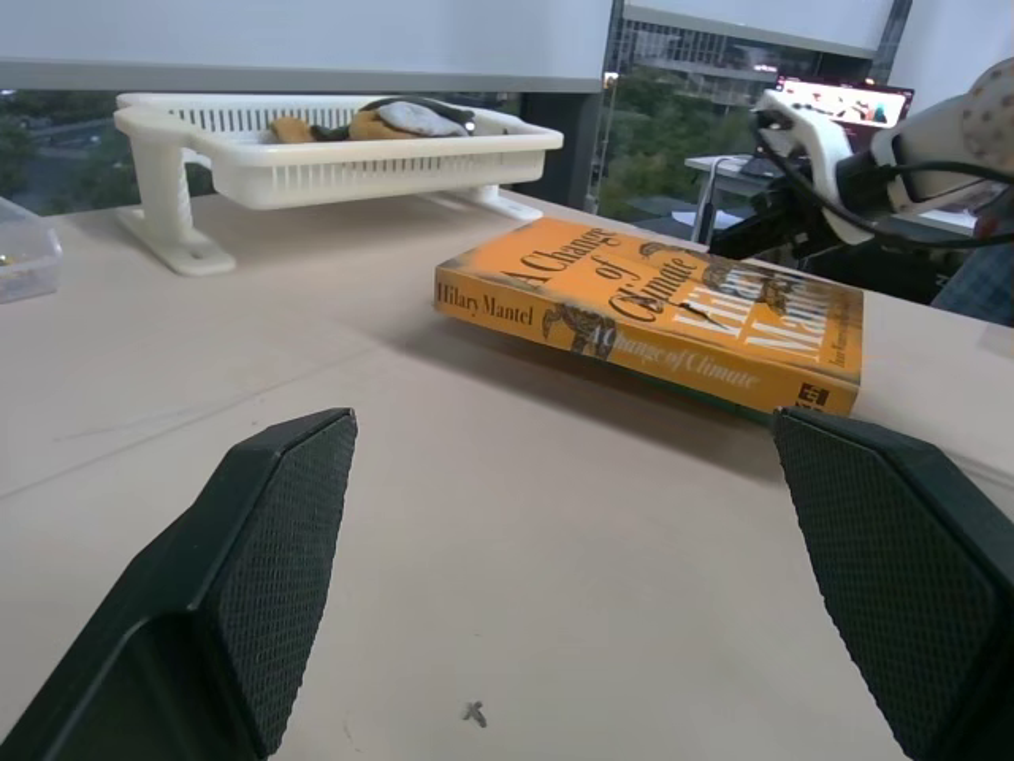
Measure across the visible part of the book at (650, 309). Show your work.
True span ~ 23.8 cm
Opposite edges: (451, 260), (862, 362)
Span in pixels = sqrt((862 - 451)**2 + (362 - 260)**2) = 423 px
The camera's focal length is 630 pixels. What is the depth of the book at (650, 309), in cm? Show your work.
Distance from the camera = focal length * true span / span in pixels = 630 * 23.8 / 423 = 35.4 cm
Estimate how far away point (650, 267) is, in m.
0.418
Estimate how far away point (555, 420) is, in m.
0.357
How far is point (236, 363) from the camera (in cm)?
37.3
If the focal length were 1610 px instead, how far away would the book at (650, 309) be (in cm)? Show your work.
Distance from the camera = focal length * true span / span in pixels = 1610 * 23.8 / 423 = 90.6 cm
